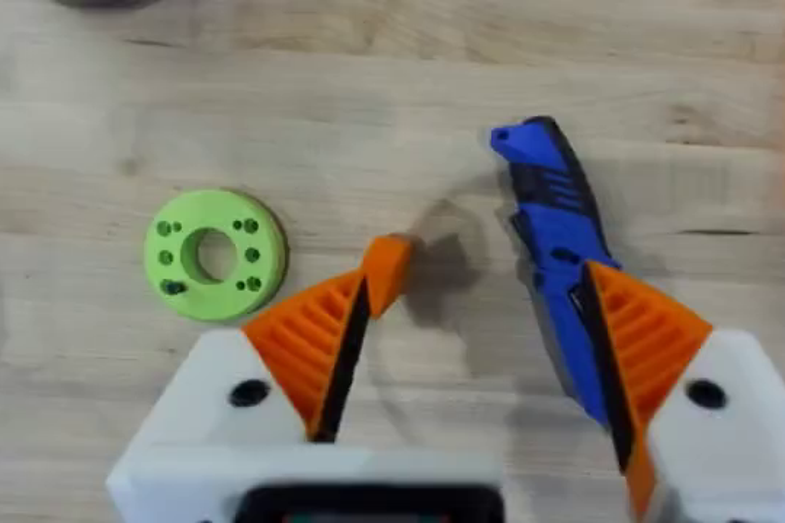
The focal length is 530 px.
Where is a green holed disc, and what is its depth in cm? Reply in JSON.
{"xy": [205, 298], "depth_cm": 35.3}
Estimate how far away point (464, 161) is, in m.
0.365
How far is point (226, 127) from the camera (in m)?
0.366
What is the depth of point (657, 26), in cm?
35.9
